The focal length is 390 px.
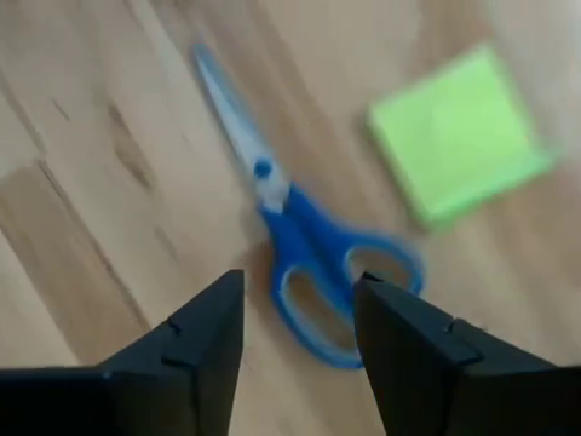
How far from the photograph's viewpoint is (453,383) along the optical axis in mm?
62

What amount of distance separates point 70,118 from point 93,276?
8.8 centimetres

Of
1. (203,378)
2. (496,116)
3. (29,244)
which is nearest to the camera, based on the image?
(203,378)

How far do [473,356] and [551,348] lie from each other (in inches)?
8.51

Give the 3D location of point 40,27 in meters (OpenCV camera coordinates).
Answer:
(-0.137, -0.104, 0.206)

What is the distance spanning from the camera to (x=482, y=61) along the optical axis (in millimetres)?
230

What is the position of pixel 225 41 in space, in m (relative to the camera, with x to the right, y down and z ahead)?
(-0.036, -0.097, 0.216)

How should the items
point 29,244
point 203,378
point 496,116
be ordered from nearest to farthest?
point 203,378, point 29,244, point 496,116

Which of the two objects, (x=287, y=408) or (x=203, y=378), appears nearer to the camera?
(x=203, y=378)

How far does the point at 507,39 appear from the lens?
9.13 inches

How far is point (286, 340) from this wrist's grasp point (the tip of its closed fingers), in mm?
121

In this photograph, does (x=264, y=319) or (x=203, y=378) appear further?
(x=264, y=319)

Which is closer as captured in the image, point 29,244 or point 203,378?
point 203,378

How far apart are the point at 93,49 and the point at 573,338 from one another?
316 millimetres

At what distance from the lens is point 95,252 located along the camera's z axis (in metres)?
0.209

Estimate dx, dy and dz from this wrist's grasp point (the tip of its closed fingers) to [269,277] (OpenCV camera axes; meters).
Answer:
(-0.015, 0.014, 0.109)

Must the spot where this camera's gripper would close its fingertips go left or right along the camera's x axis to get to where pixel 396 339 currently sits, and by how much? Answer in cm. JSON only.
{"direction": "right", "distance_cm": 1.8}

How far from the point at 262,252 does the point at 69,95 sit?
0.446 ft

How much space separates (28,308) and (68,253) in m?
0.037

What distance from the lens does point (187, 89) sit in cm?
21.4

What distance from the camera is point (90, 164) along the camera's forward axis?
20.9cm

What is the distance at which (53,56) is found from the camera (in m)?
0.207

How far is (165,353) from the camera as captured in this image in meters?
0.060

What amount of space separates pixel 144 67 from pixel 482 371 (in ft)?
0.703

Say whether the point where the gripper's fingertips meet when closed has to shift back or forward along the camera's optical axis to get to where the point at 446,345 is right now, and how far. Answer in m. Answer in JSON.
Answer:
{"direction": "back", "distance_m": 0.042}

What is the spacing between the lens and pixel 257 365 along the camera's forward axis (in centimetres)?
21.8

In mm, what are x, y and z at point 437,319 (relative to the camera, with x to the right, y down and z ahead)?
(28, 20, 78)
